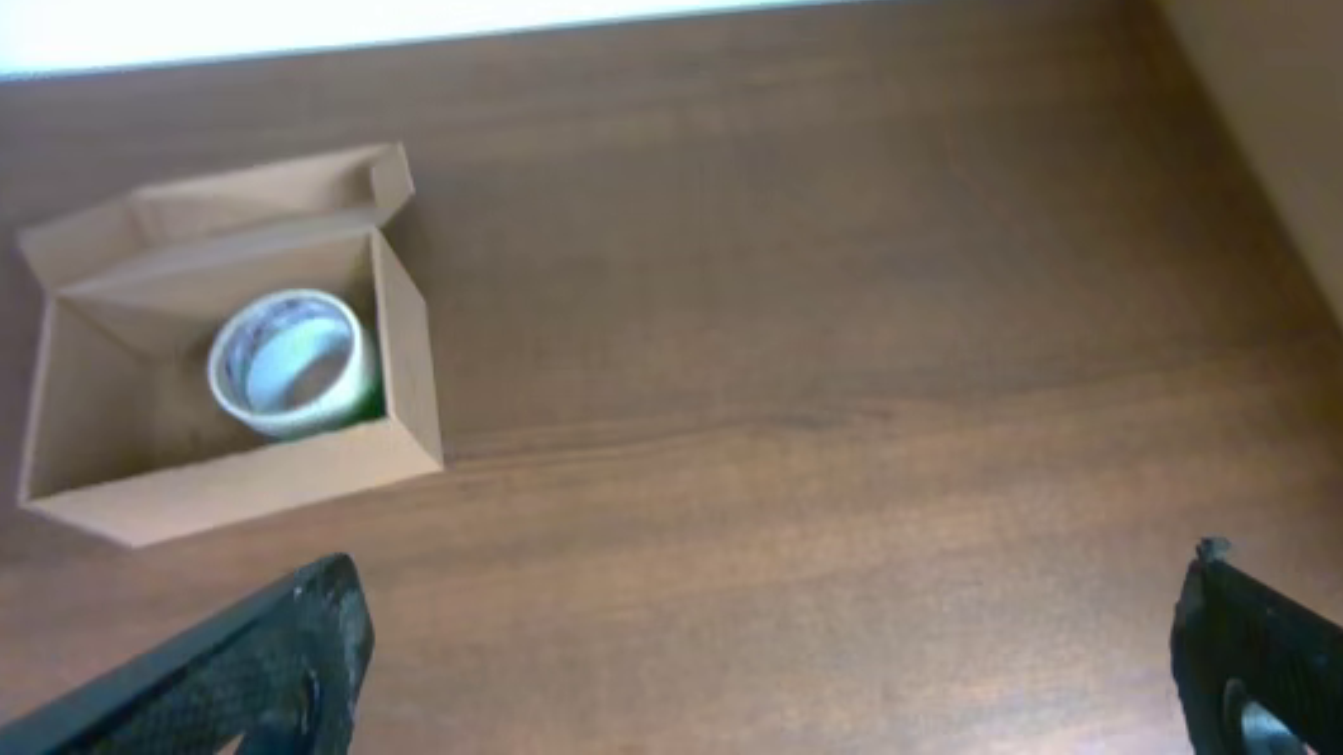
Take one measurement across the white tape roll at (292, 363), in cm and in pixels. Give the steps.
Actual size ≈ 9.7 cm
Opposite edges: (212, 383), (372, 344)
Size in the image = √((372 - 212)² + (383 - 344)²) = 165 px
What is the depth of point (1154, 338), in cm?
63.3
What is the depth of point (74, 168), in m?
0.652
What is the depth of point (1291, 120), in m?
0.675
